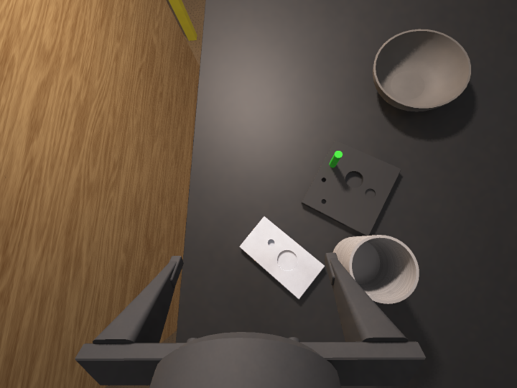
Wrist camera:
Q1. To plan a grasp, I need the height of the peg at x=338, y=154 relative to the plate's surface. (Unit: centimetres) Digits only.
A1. 4.8

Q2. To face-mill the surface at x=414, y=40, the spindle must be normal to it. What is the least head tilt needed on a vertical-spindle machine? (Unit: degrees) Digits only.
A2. 67

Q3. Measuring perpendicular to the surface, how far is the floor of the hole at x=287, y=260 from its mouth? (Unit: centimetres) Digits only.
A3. 0.4

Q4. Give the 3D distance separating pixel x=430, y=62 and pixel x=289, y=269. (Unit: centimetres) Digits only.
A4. 43.1

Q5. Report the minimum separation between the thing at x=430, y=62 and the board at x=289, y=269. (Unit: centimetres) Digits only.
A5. 27.2

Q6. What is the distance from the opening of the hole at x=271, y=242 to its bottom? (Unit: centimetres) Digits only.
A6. 0.7

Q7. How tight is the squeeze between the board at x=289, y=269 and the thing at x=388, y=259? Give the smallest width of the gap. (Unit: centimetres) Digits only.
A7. 1.4

